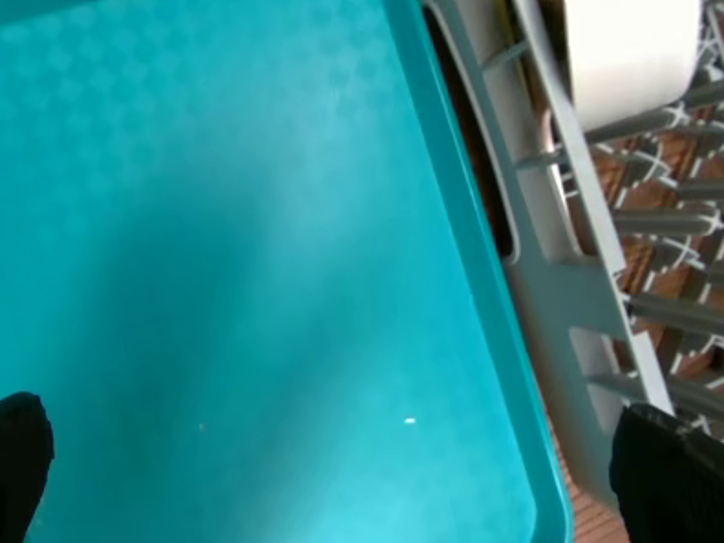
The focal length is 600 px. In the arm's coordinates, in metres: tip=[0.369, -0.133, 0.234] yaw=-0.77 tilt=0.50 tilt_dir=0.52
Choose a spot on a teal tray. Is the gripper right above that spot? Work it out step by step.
Teal tray: pixel (150, 128)
Spot straight below the gripper: (266, 283)
Gap right in the image ≈ -0.064 m
Gap up in the image ≈ 0.084 m
Image right, in the arm's axes = (cos(yaw), sin(yaw)) = (cos(-0.77), sin(-0.77)) = (0.718, -0.696)
Image up, in the arm's axes = (-sin(yaw), cos(yaw)) = (0.696, 0.718)
Move = gap right × image right + gap up × image up = -0.064 × (0.718, -0.696) + 0.084 × (0.696, 0.718) = (0.013, 0.105) m
New position = tip + move = (0.369, -0.133) + (0.013, 0.105) = (0.382, -0.028) m
Length of the move = √(0.013² + 0.105²) = 0.106 m
Lined up (within 0.02 m)? 0.106 ≥ 0.02, so no
